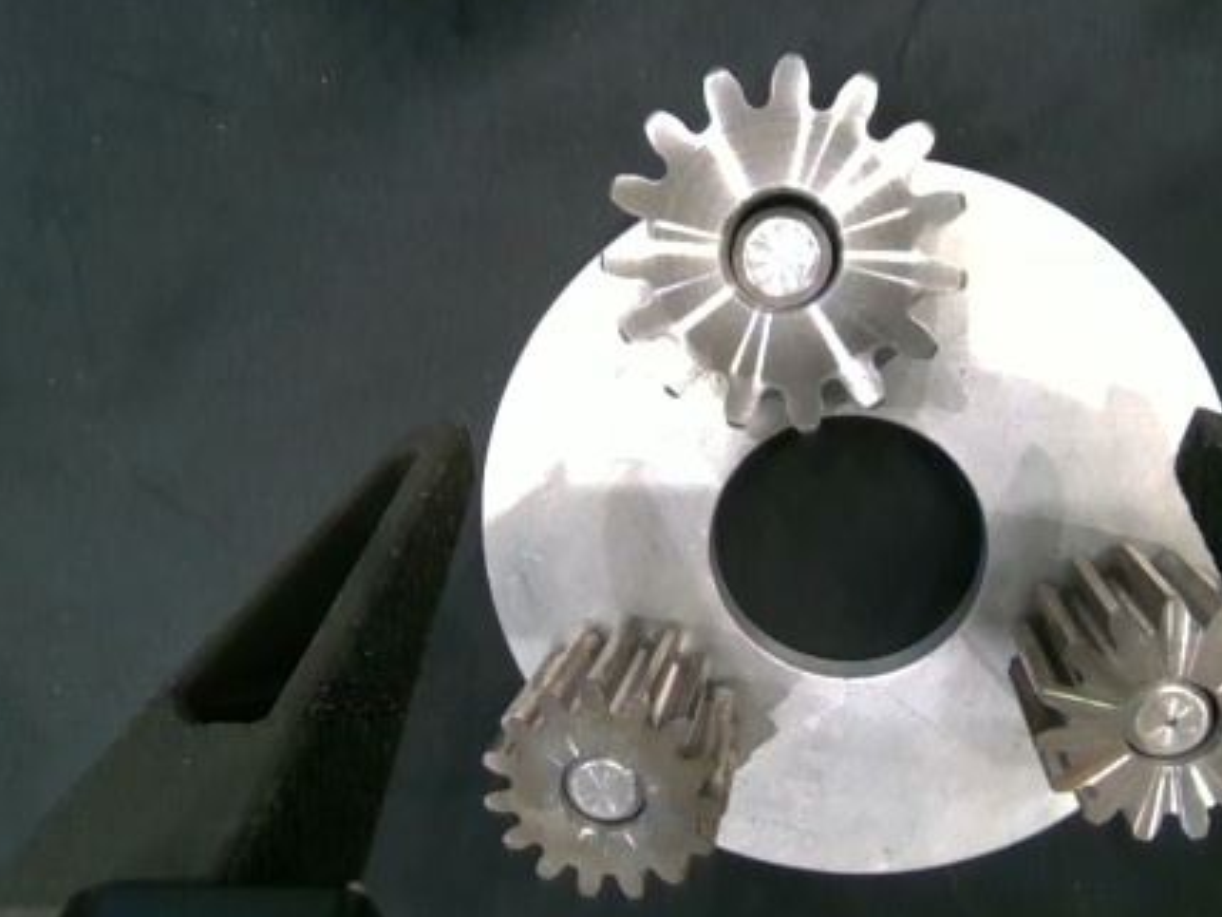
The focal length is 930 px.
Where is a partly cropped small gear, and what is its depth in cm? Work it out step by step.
Position in the image: (1157, 724)
Edge pixels: (1091, 564), (1199, 834)
Size in the image = sqrt((1199 - 1091)^2 + (834 - 564)^2) = 291 px
Actual size: about 4.3 cm
Distance from the camera = focal length * actual size / size in the image = 930 * 4.3 / 291 = 13.7 cm
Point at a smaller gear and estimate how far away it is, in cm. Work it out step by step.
Position in the image: (611, 753)
Edge pixels: (541, 851), (711, 663)
Size in the image = sqrt((711 - 541)^2 + (851 - 663)^2) = 253 px
Actual size: about 4.3 cm
Distance from the camera = focal length * actual size / size in the image = 930 * 4.3 / 253 = 15.8 cm
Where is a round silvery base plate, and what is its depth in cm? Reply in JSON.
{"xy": [890, 781], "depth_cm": 17.5}
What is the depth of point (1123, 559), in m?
0.151
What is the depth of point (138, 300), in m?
0.177
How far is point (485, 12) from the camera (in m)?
0.158
